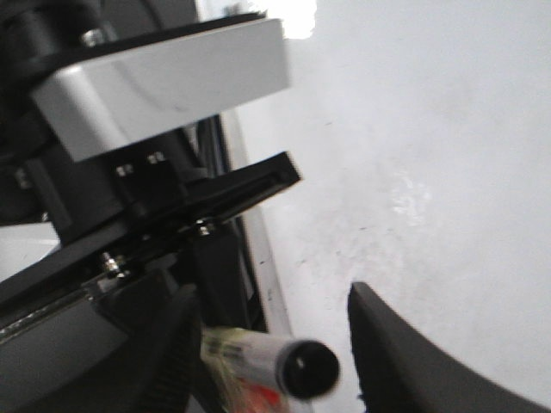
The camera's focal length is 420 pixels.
Roughly how much farther back than point (224, 96) is point (223, 268)? Tell me briefly.
Answer: About 2.1 inches.
How far back from the lens is point (455, 254)? Answer in a sentence.
Answer: Point (455, 254) sits about 11.1 inches away.
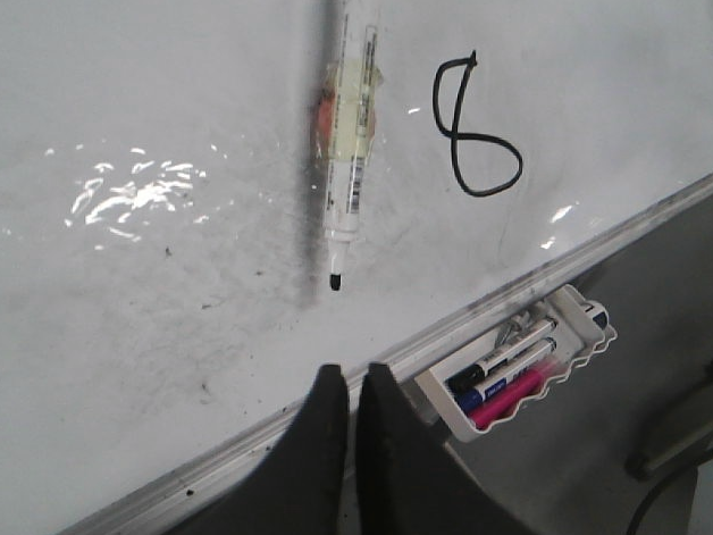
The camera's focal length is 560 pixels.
Roughly how much farther back than point (268, 467) is point (509, 222)? Tell me briefly.
Answer: About 10.2 inches.
How far back from the lens is point (539, 291)? Answer in a sentence.
Answer: Point (539, 291) sits about 14.0 inches away.
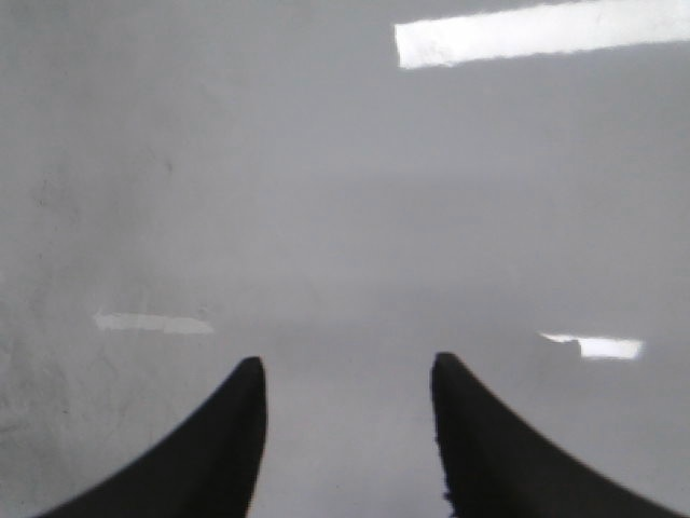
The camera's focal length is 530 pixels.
How far back from the lens is point (559, 296)? Answer in a sentence.
Answer: Point (559, 296) sits about 9.3 inches away.
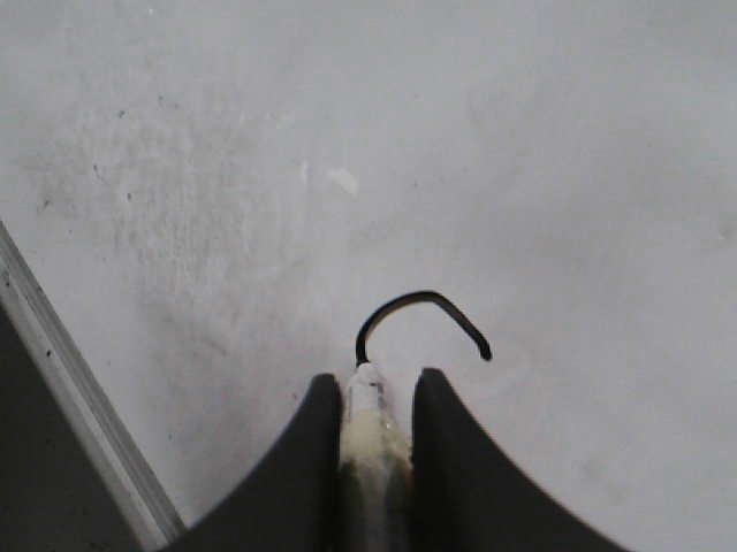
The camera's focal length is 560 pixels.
How far back from the lens is point (495, 460)? Answer in a sentence.
Answer: Point (495, 460) sits about 3.2 inches away.
